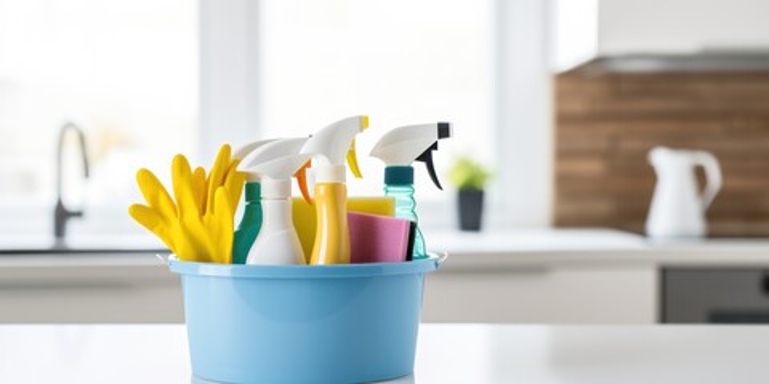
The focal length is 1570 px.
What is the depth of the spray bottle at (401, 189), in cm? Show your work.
Edge pixels: (439, 122), (413, 259)
Real size ≈ 15.7 cm
Apparent size = √((439 − 413)² + (259 − 122)²) = 139 px
Depth = focal length × real size / apparent size = 1570 × 15.7 / 139 = 177.3 cm
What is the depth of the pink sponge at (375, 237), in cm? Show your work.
Edge pixels: (349, 236), (410, 236)
Real size ≈ 6.7 cm
Apparent size = 410 − 349 = 61 px
Depth = focal length × real size / apparent size = 1570 × 6.7 / 61 = 172.4 cm
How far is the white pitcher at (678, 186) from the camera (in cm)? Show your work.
Edge pixels: (683, 149), (683, 237)
Real size ≈ 23.0 cm
Apparent size = 237 − 149 = 88 px
Depth = focal length × real size / apparent size = 1570 × 23.0 / 88 = 410.3 cm
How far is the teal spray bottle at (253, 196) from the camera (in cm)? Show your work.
Edge pixels: (256, 141), (236, 264)
Real size ≈ 13.9 cm
Apparent size = √((256 − 236)² + (264 − 141)²) = 125 px
Depth = focal length × real size / apparent size = 1570 × 13.9 / 125 = 174.6 cm
